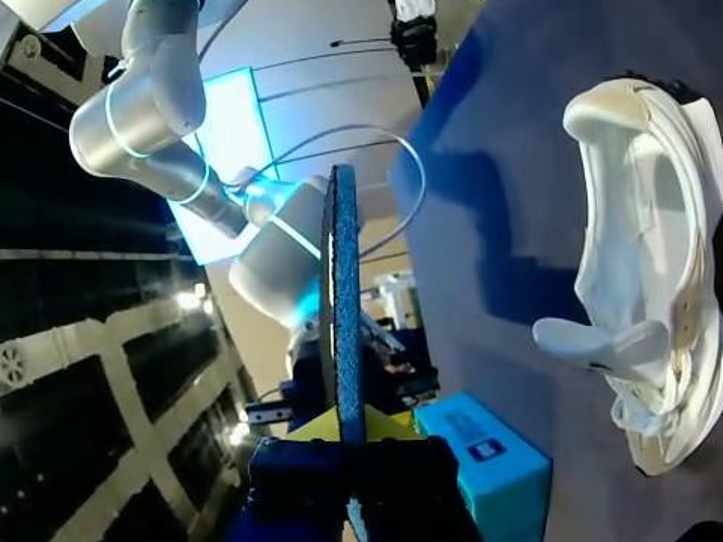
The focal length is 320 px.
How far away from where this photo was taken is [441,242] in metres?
0.710

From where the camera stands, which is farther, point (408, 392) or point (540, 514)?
point (540, 514)

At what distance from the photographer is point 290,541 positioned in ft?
0.161

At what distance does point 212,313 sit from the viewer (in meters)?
5.840

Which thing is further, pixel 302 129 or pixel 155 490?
pixel 155 490

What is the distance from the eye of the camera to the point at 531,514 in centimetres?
35.1

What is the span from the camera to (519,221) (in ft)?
1.275

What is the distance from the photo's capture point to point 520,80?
288mm

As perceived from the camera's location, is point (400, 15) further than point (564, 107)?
Yes

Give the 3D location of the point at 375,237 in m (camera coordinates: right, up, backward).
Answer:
(0.094, 0.231, -2.213)

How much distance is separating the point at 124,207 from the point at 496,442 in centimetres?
549.9

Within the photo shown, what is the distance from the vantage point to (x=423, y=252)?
86.4 centimetres

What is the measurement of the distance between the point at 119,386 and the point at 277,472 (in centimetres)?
466.2

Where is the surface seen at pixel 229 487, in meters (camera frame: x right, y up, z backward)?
(-2.478, -4.039, -4.572)

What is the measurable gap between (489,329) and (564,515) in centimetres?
37.0

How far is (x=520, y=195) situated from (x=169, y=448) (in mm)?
5231

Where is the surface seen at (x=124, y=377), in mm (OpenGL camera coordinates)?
(-3225, -1412, -3250)

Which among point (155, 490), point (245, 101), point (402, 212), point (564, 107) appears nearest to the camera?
point (564, 107)

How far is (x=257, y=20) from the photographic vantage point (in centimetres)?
180.2

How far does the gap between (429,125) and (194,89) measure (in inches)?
17.96

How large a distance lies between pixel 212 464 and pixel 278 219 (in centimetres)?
589.4

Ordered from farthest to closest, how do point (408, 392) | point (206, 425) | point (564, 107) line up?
point (206, 425) > point (564, 107) > point (408, 392)

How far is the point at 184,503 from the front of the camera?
3.297 m
